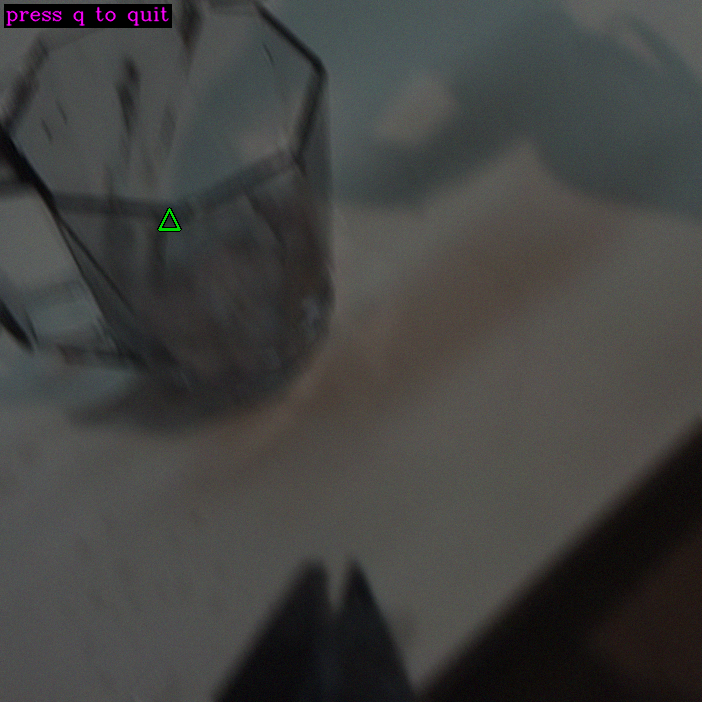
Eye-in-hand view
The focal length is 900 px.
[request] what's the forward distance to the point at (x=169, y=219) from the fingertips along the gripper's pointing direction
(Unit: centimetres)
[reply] About 12.6 cm along the axis.
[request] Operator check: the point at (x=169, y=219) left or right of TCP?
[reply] Should be left.
